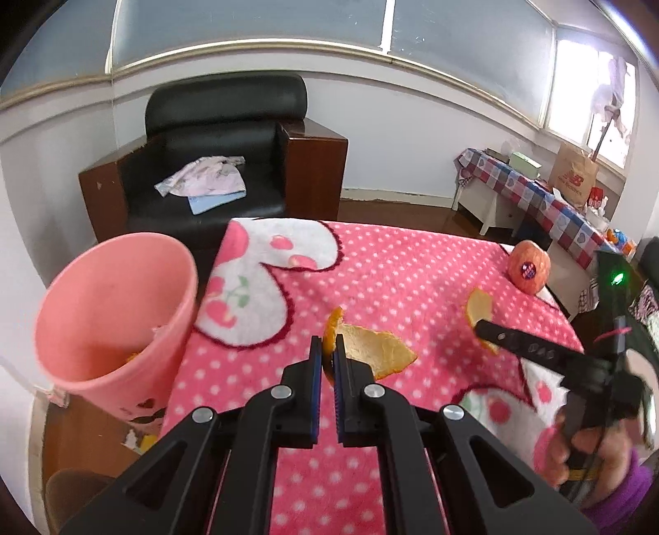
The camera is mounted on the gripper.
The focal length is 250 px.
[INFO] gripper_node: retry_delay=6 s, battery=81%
Input: What's the distance from my viewpoint to the checkered-cloth side table at x=536, y=194 in millimetres?
Output: 1023mm from the camera.
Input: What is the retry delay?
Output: The retry delay is 6 s.
Input: When you look at this picture and think about how far things are from the camera, which would you say is nearer, the black armchair at x=223, y=103 or point x=144, y=173?
Output: Going with point x=144, y=173.
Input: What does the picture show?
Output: A black gripper holds a piece of peel over a pink cloth in a room, with a bin, an armchair and a second hand-held gripper nearby.
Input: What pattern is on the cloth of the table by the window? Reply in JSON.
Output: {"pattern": "checkered"}
Input: I need to know which is nearer the camera, the pink dotted blanket at x=391, y=284 or the orange peel at x=371, y=350.
Output: Closer: the orange peel
